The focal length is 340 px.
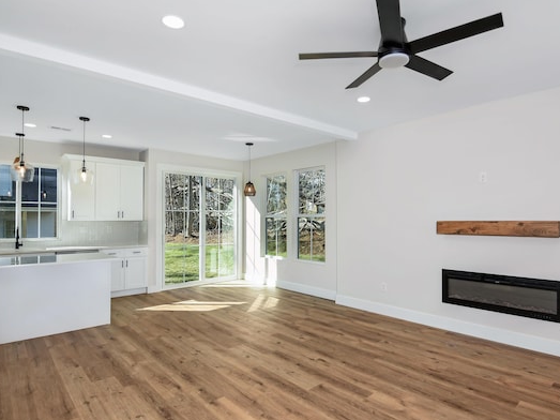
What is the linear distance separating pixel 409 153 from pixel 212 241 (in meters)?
4.43

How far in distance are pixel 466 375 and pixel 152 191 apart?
18.7 ft

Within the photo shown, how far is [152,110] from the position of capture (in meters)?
4.21

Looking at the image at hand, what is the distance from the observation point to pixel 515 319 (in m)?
3.53

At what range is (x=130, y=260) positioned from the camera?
6.18 m

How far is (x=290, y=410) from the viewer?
2473mm

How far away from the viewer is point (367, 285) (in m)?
5.04

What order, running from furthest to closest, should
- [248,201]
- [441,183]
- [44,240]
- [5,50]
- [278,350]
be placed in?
[248,201]
[44,240]
[441,183]
[278,350]
[5,50]

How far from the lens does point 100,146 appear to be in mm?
6371

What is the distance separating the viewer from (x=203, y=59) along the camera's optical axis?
2.88 meters

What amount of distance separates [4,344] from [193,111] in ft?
10.9

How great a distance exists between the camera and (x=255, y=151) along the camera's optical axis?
6668 millimetres

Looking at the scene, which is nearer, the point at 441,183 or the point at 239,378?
the point at 239,378

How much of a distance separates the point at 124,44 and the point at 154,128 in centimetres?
243

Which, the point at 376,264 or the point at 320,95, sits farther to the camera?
the point at 376,264

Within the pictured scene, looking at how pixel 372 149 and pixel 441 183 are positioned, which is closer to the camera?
pixel 441 183

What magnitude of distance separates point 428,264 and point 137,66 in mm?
3926

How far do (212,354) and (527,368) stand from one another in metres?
3.02

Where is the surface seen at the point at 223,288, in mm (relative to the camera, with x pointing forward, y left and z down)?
(6739, 1087, 1532)

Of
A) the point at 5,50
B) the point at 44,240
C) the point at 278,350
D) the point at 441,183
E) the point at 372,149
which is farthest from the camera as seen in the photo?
the point at 44,240

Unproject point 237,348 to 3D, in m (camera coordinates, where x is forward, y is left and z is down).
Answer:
(3.67, 0.45, 1.47)

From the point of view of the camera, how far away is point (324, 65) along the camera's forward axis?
2.90 meters

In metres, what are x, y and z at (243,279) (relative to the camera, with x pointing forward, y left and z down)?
(7.66, 0.79, 1.53)
